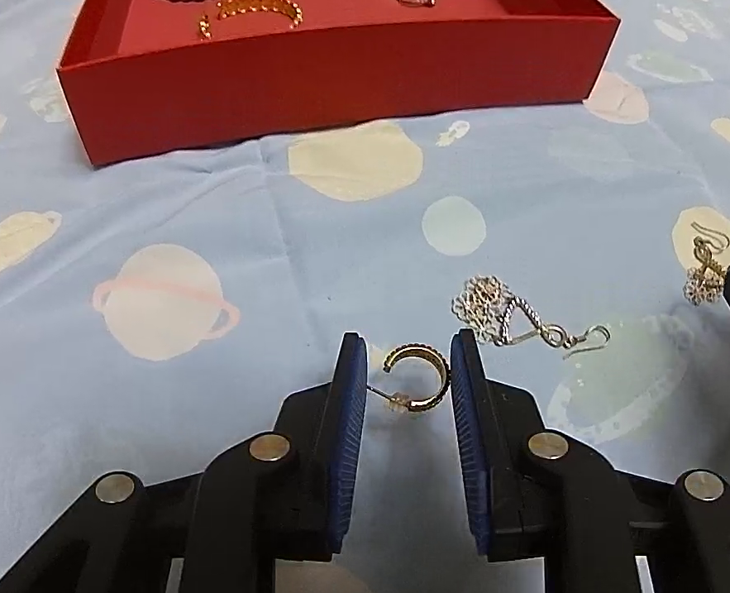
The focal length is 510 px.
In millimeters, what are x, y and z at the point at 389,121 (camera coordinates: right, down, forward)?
(10, -75, 212)

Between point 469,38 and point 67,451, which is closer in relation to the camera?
point 67,451

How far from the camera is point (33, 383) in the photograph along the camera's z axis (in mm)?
142

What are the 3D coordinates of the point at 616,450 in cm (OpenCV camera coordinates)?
(7.7, 5.1, 14.2)

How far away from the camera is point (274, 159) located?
7.74 inches

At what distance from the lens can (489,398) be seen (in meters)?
0.095

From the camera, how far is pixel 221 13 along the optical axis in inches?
9.94

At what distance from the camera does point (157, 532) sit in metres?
0.071

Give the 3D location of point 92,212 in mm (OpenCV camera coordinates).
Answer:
(-107, -29, 178)

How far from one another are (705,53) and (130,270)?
0.388 meters

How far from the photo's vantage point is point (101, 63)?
0.149m

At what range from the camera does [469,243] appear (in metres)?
0.181

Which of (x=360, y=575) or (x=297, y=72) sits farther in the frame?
(x=297, y=72)

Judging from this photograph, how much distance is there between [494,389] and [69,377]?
12.9 centimetres

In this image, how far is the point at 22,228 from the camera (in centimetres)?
17.2

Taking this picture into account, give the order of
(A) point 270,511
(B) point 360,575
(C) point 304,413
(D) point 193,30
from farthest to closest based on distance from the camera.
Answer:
(D) point 193,30 > (B) point 360,575 > (C) point 304,413 > (A) point 270,511

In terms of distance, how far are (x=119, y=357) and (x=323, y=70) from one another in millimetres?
126

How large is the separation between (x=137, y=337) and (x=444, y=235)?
11.2cm

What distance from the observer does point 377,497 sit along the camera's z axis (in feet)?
0.442

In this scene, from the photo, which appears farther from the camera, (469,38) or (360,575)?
(469,38)

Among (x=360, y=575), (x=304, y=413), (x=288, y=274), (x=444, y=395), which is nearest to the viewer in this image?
(x=304, y=413)

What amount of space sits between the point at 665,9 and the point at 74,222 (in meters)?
0.434

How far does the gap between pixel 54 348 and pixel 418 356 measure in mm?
119
